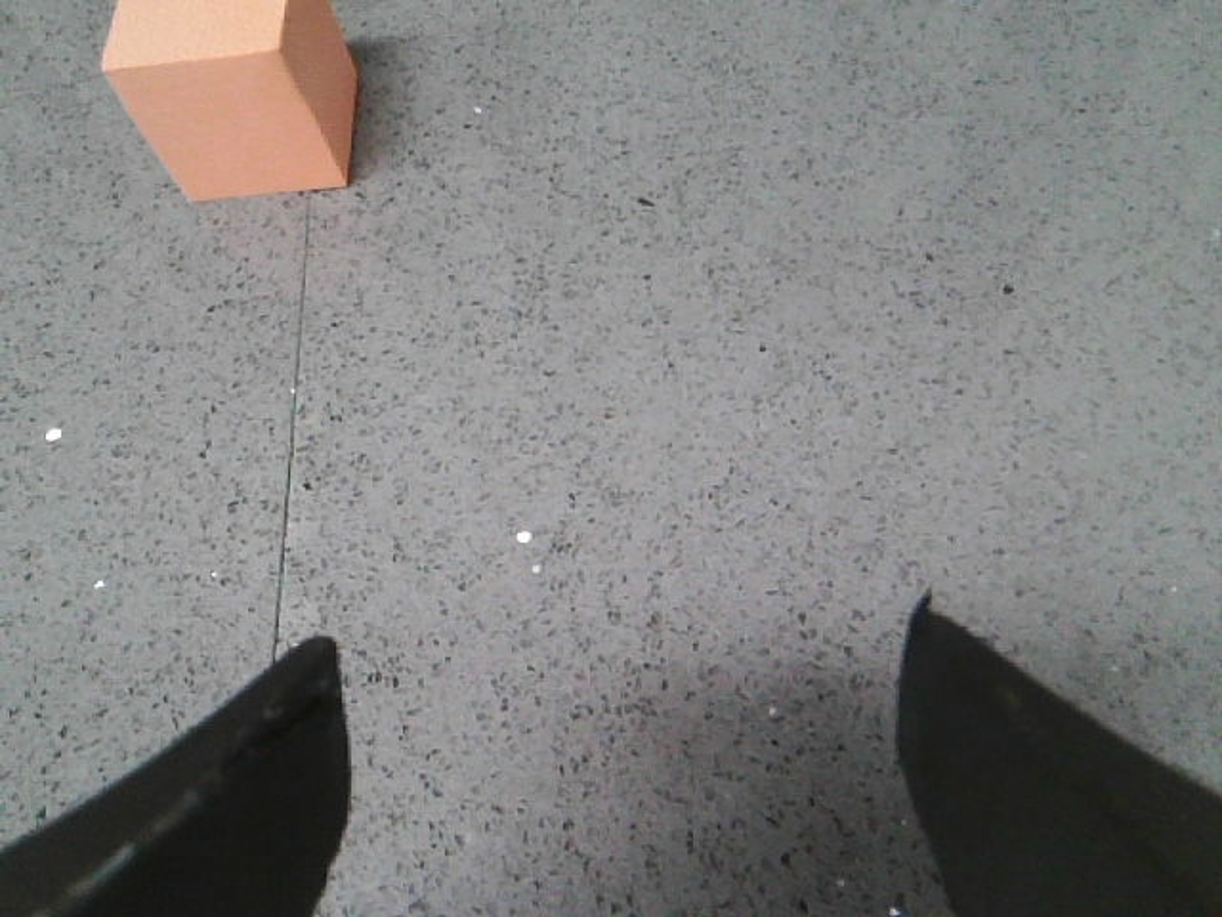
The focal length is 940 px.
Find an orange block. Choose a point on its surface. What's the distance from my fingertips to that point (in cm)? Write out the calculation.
Where the fingertips would meet: pixel (629, 694), depth ≈ 11.7 cm
Orange block: pixel (239, 86), depth ≈ 31.1 cm
Forward = object depth − fingertip depth = 31.1 − 11.7 = 19.4 cm
Right of the fingertips ≈ -12.3 cm
Down from the fingertips ≈ -14.7 cm
Straight-line distance = √(forward² + right² + down²) = √(19.4² + (-12.3)² + (-14.7)²) = 27.3 cm
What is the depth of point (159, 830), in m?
0.07
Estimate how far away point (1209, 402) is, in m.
0.29
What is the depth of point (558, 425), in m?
0.30
